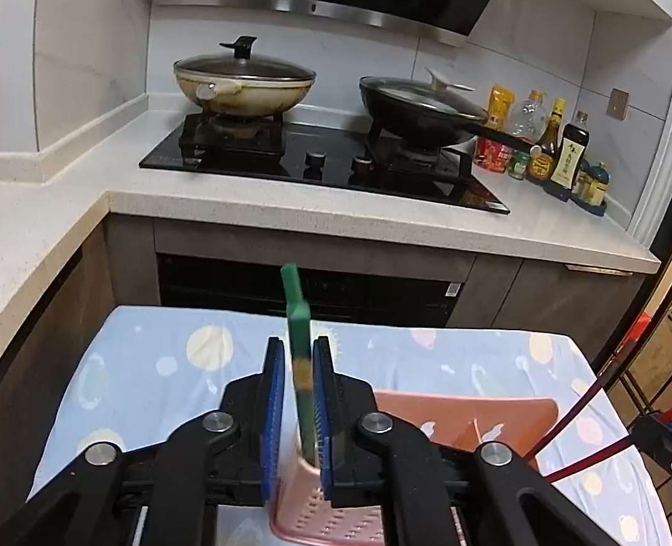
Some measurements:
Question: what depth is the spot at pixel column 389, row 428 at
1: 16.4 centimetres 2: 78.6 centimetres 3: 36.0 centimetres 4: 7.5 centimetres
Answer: 4: 7.5 centimetres

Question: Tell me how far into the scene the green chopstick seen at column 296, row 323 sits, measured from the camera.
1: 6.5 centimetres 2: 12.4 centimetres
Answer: 2: 12.4 centimetres

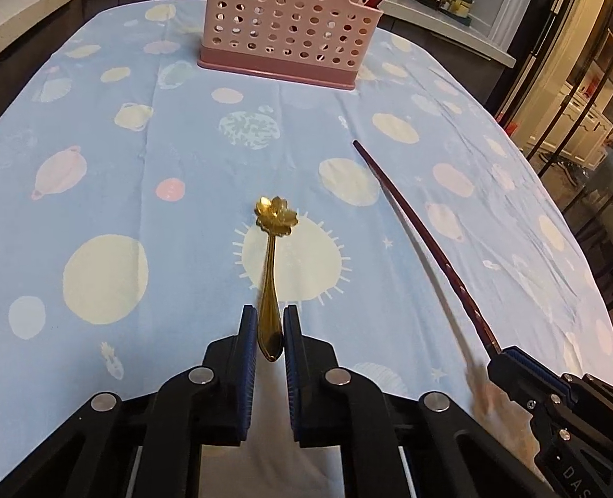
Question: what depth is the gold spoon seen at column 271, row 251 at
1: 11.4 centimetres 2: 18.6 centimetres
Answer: 2: 18.6 centimetres

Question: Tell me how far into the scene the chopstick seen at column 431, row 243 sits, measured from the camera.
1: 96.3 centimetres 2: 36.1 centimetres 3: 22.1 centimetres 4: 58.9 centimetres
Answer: 3: 22.1 centimetres

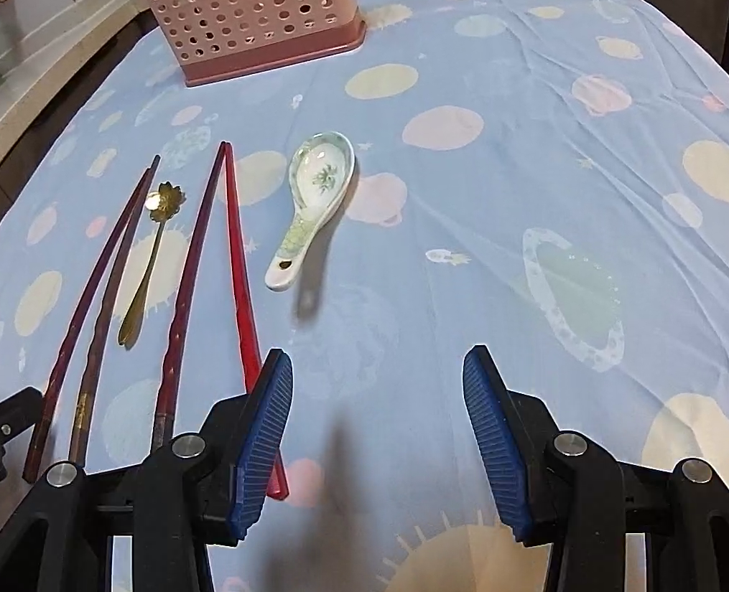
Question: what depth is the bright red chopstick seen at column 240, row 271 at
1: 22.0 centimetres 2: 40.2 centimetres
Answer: 1: 22.0 centimetres

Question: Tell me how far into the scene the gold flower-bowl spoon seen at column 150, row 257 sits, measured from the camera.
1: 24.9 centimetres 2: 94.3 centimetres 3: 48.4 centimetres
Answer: 1: 24.9 centimetres

